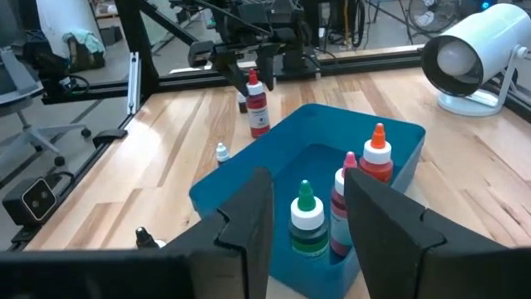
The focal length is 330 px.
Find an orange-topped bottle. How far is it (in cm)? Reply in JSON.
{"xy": [375, 161], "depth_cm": 32.8}
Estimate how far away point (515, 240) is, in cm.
33.4
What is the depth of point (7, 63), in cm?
197.9
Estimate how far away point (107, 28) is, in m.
4.949
